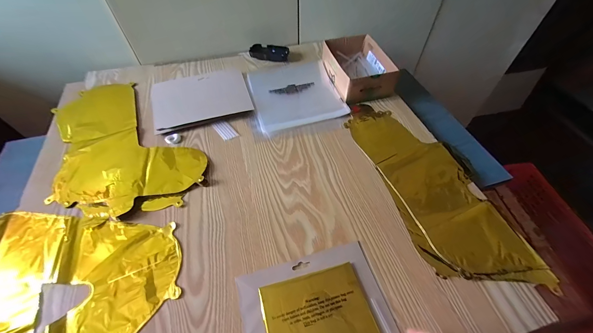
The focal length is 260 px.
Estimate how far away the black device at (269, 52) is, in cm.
72.5
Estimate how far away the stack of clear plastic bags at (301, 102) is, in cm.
64.1
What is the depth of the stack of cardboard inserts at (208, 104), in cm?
61.9
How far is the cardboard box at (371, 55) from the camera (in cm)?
65.2
